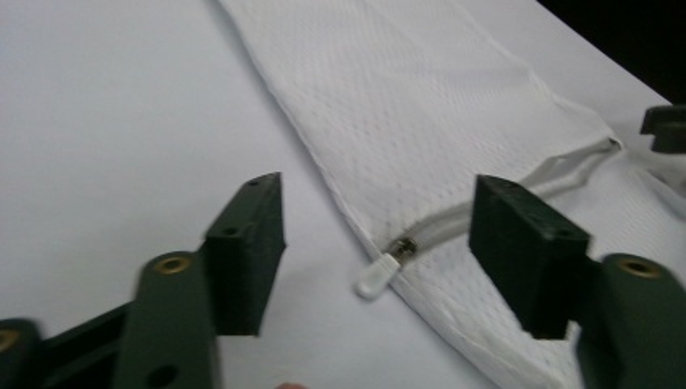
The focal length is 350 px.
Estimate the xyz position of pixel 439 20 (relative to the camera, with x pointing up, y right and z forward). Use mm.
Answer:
(188, 104, 378)

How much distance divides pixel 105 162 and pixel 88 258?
5.1 cm

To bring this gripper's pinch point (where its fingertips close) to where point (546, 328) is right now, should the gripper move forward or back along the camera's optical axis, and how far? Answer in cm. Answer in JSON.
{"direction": "back", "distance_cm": 3.3}

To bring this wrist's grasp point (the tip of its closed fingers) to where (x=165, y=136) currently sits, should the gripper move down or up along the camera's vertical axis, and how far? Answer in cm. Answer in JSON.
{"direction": "up", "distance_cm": 3.3}

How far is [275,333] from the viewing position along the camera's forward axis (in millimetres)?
151

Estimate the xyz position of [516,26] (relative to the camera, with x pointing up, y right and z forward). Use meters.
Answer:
(0.218, 0.225, 0.452)

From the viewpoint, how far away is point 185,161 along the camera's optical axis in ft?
0.604

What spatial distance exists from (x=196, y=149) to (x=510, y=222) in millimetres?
163

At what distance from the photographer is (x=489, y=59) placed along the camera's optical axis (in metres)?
0.360

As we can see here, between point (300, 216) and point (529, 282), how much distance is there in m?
0.129

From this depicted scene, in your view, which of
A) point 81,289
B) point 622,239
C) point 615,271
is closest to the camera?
point 615,271

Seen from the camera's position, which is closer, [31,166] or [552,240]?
[552,240]

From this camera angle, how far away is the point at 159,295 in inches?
2.46

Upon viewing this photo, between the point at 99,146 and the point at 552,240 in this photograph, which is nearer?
the point at 552,240

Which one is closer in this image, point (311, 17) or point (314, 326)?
point (314, 326)

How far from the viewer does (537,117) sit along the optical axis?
0.327 metres

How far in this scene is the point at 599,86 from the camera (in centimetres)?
41.9

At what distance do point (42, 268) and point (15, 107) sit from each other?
0.091 m

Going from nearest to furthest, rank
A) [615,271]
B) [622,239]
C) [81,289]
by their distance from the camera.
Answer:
1. [615,271]
2. [81,289]
3. [622,239]

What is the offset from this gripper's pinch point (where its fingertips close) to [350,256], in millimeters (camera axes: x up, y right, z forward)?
(-31, -6, 73)

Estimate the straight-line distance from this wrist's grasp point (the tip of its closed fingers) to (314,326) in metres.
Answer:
0.076

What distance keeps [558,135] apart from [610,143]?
6.2cm

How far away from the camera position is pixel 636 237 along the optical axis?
0.274 meters

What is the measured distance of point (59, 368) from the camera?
6.1 centimetres

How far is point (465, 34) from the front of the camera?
0.378 m

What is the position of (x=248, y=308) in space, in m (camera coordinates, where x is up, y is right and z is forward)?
(-0.025, -0.021, 0.077)

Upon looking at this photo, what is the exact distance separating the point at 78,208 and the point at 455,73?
0.297 metres
